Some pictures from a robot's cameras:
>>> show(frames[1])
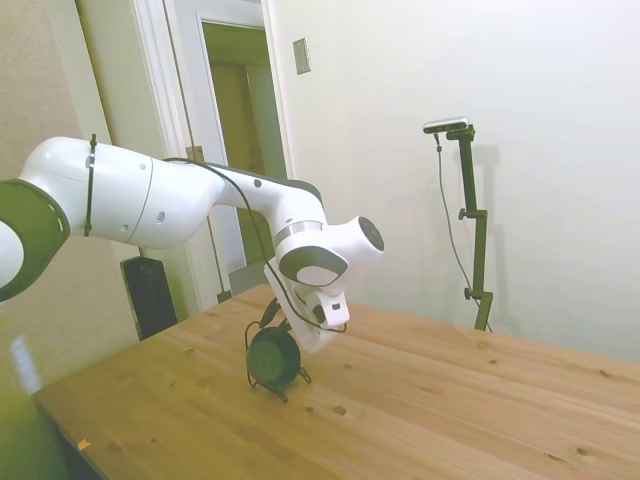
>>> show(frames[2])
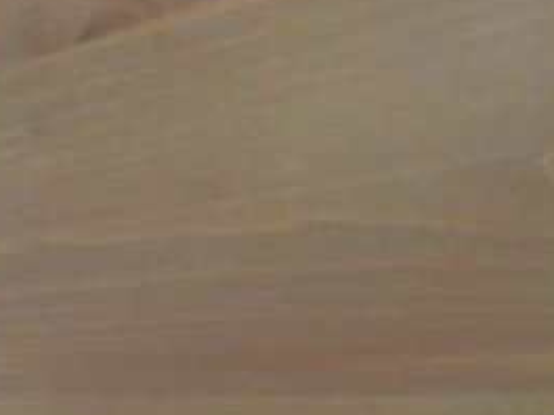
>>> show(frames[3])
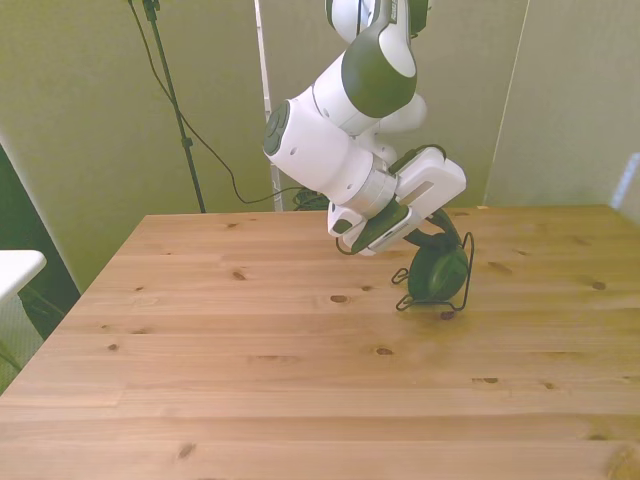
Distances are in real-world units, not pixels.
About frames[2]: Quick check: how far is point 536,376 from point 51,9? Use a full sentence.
Measured point to point, point 536,376 and point 51,9 are 156mm apart.

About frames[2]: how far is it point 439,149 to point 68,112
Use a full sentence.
As the crow flies, point 439,149 to point 68,112 is 112mm.

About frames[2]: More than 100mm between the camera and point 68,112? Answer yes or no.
yes

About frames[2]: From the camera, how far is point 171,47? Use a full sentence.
The camera sees point 171,47 at a depth of 306mm.

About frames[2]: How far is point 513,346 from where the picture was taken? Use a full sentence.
The camera is separated from point 513,346 by 258mm.

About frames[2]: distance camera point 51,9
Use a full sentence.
Seen from the camera, point 51,9 lies at a depth of 332mm.

